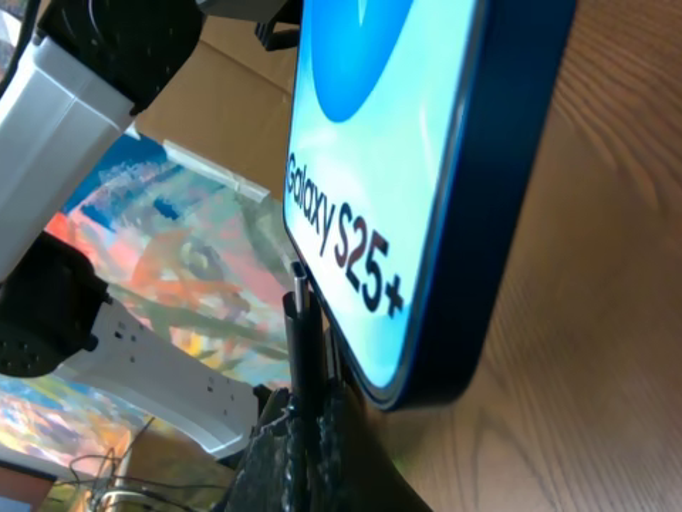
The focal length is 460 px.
For this photo, is the spot at column 675, row 440 or the spot at column 348, row 165 closer to the camera? The spot at column 348, row 165.
What is the depth value of the charger near column 299, row 334 (centimeters)? 9.0 centimetres.
what is the distance from camera to the spot at column 229, row 300 minus the distance to the spot at column 67, row 282
Give it in centimeters. 81.6 centimetres.
what is distance between the spot at column 492, row 359 and the charger near column 299, row 334
Give it in centimeters. 40.4 centimetres.
Is the camera closer to the spot at column 142, row 293 than to the spot at column 492, row 359? (yes/no) No.
Can you tell if the spot at column 391, row 320 is more than 1.9 centimetres away from the camera? (yes/no) Yes.
